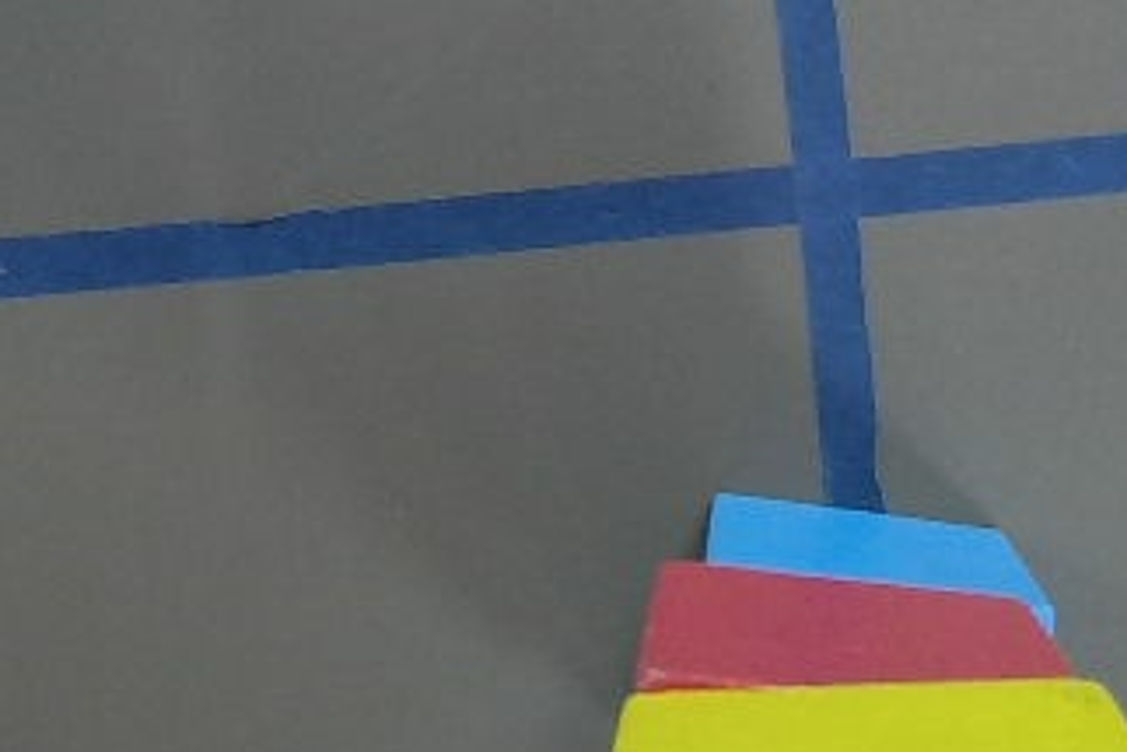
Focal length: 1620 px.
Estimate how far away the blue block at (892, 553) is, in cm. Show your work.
Actual size ≈ 5.2 cm
Edges: (711, 517), (1033, 582)
Size in pixels = sqrt((1033 - 711)^2 + (582 - 517)^2) = 328 px
Depth = focal length * actual size / size in pixels = 1620 * 5.2 / 328 = 25.7 cm
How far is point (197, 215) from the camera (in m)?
0.270
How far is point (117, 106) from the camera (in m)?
0.269
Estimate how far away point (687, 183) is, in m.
0.272
